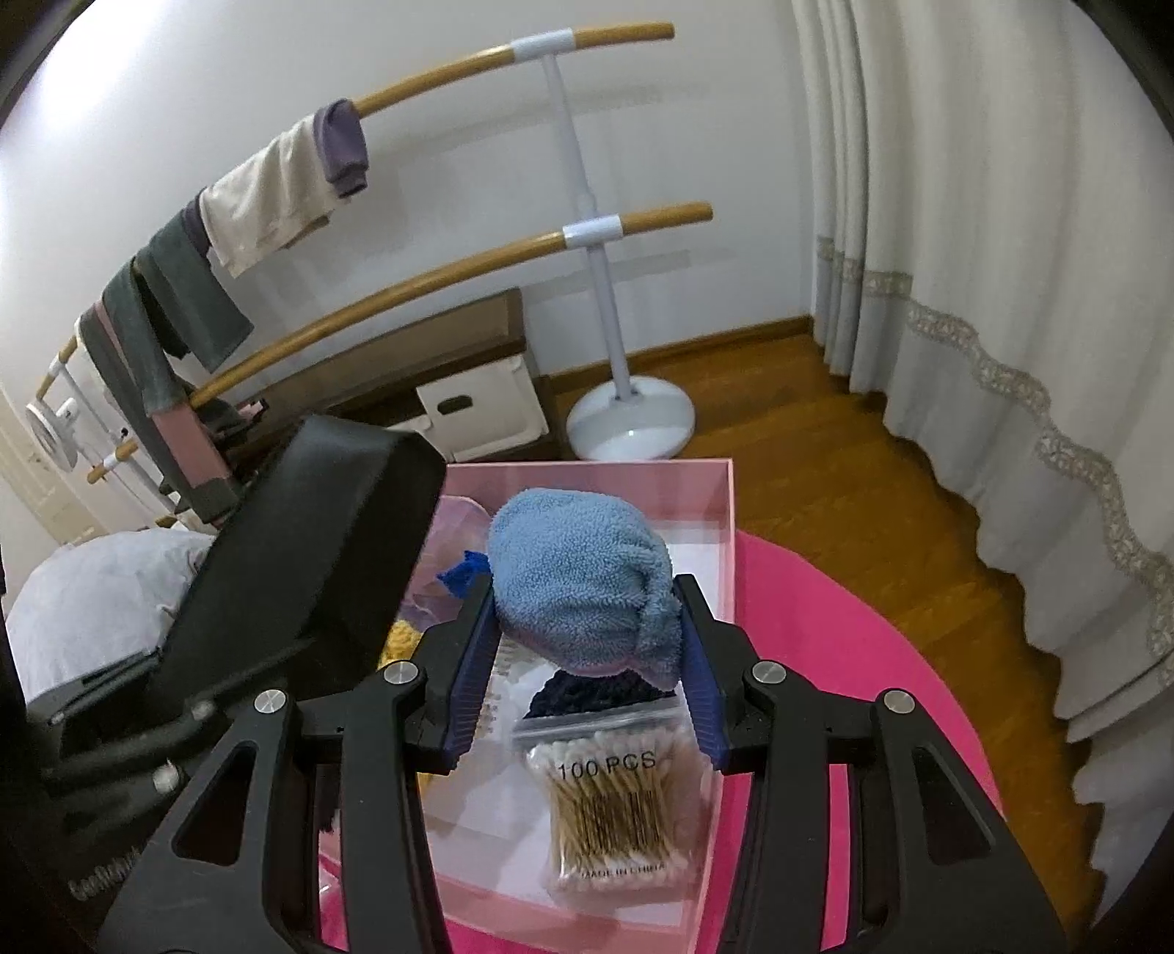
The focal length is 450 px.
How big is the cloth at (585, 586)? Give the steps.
Real size ≈ 4.7 cm
Edge pixels: (576, 674), (596, 494)
Size in the image = √((596 - 576)² + (674 - 494)²) = 181 px
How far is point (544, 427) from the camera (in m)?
1.28
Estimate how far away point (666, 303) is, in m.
1.46
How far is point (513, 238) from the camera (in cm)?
120.8
